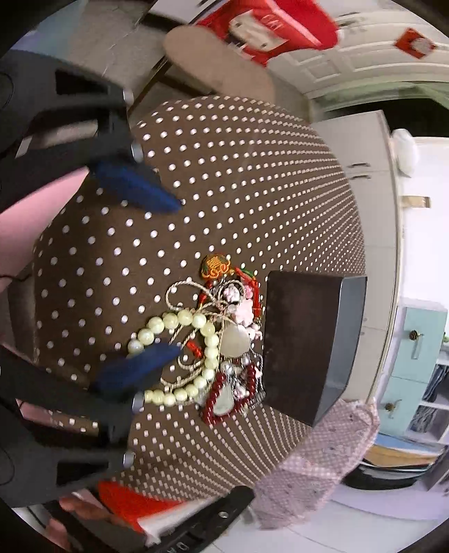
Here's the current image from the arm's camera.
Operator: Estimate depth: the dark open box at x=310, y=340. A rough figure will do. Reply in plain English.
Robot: Along the camera's viewing axis, the dark open box at x=310, y=340 is 158 mm out.
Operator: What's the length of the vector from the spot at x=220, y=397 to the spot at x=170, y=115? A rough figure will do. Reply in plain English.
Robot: The distance of the spot at x=220, y=397 from the spot at x=170, y=115 is about 211 mm.
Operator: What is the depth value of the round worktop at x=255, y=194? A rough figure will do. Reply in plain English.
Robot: The round worktop at x=255, y=194 sits 166 mm from the camera.
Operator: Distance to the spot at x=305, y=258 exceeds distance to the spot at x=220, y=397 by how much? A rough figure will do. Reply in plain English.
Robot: The depth gap between the spot at x=220, y=397 and the farther spot at x=305, y=258 is 81 mm.
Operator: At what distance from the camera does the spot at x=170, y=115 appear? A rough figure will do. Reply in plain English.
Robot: The depth of the spot at x=170, y=115 is 106 mm.
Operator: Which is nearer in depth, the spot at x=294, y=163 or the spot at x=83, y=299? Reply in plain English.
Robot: Comparing the spot at x=294, y=163 with the spot at x=83, y=299, the nearer to the camera is the spot at x=83, y=299.
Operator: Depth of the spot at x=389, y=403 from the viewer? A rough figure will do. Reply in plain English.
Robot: The estimated depth of the spot at x=389, y=403 from the camera is 763 mm.
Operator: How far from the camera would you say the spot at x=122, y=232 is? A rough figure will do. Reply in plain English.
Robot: The distance between the lens and the spot at x=122, y=232 is 101 mm.
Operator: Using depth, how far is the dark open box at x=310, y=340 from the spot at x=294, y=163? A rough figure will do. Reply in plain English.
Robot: The real-world distance between the dark open box at x=310, y=340 and the spot at x=294, y=163 is approximately 179 mm.
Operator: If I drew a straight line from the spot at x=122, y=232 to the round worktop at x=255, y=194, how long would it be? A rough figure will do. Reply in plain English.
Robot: The real-world distance between the spot at x=122, y=232 and the round worktop at x=255, y=194 is approximately 110 mm.
